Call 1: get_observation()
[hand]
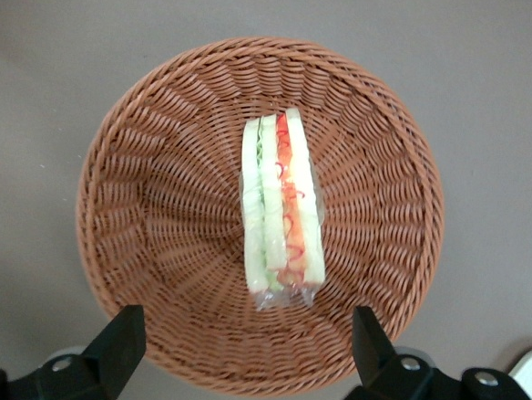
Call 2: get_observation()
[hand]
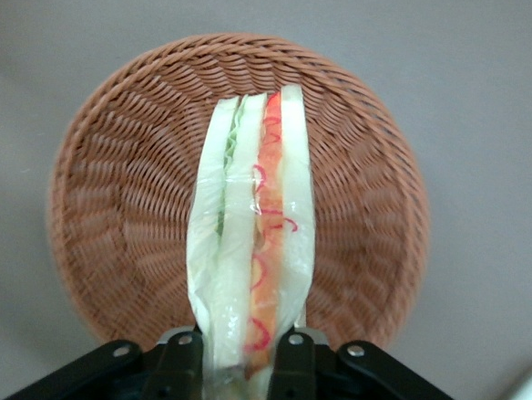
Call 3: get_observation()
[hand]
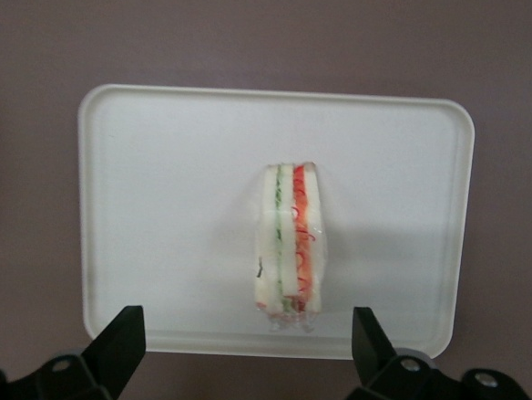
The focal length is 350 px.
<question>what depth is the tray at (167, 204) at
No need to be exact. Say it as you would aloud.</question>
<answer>Thirty-six centimetres</answer>
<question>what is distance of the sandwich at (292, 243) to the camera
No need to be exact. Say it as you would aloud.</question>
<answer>Twenty-nine centimetres</answer>
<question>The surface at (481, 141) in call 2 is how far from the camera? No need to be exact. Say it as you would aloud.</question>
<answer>Twenty-nine centimetres</answer>
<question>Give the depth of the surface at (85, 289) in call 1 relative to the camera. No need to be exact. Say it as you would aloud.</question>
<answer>Thirty-five centimetres</answer>
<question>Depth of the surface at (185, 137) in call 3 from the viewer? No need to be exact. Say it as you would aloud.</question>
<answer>Thirty-five centimetres</answer>
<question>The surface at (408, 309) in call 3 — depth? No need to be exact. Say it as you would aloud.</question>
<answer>Thirty-six centimetres</answer>
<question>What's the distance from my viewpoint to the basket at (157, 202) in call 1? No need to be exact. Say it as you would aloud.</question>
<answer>Thirty-two centimetres</answer>
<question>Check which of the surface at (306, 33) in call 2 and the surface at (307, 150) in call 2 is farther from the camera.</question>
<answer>The surface at (306, 33) in call 2</answer>
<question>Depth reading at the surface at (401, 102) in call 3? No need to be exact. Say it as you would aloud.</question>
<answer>Thirty-three centimetres</answer>
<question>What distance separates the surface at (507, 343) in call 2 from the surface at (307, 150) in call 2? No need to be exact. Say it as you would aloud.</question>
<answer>Thirty centimetres</answer>
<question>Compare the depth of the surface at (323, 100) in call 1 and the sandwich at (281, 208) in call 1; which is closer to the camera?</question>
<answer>The sandwich at (281, 208) in call 1</answer>
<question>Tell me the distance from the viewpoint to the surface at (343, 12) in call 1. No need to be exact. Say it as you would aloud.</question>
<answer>Thirty-one centimetres</answer>
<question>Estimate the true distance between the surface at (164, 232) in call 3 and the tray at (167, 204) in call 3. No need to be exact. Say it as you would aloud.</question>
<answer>Three centimetres</answer>
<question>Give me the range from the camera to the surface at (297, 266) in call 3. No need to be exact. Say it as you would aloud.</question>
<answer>Twenty-nine centimetres</answer>
